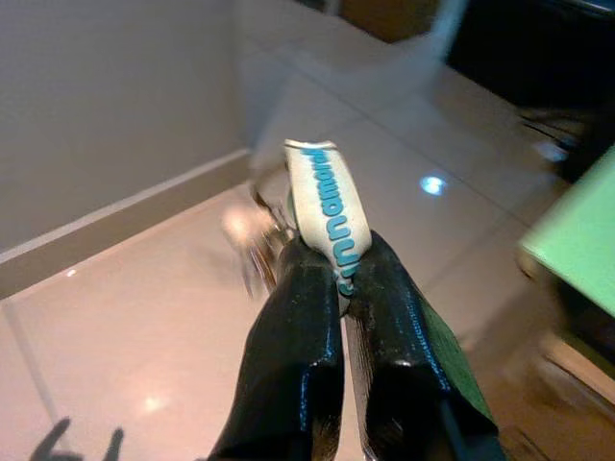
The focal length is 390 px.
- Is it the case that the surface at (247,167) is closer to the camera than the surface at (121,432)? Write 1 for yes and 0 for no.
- 0
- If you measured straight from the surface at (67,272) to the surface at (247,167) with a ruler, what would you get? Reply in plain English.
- Going straight from the surface at (67,272) to the surface at (247,167) covers 0.47 metres.
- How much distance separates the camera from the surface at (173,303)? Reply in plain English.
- The estimated depth of the surface at (173,303) from the camera is 0.80 metres.
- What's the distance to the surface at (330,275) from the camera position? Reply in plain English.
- The depth of the surface at (330,275) is 0.08 metres.
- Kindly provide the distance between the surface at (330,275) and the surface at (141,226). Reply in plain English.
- The distance of the surface at (330,275) from the surface at (141,226) is about 0.91 metres.
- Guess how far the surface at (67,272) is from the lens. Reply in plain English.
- In this image, the depth of the surface at (67,272) is roughly 0.83 metres.
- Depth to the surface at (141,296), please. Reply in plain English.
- The range from the camera to the surface at (141,296) is 0.80 metres.
